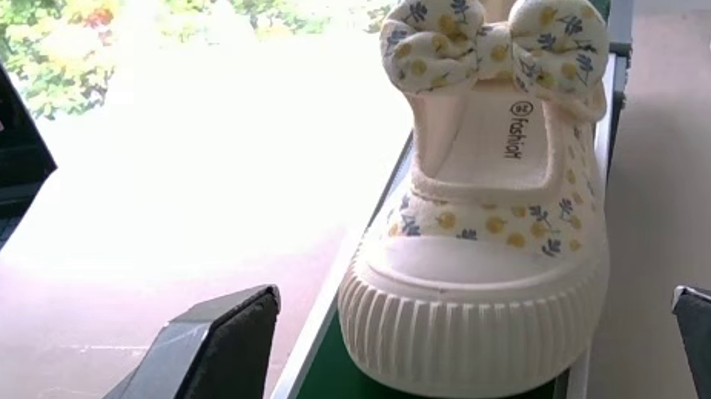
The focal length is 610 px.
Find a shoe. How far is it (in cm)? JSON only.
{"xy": [475, 284], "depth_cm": 14.0}
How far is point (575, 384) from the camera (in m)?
0.151
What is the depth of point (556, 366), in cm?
14.4
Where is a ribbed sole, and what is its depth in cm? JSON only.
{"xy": [419, 344], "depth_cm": 13.9}
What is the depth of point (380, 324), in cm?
14.3
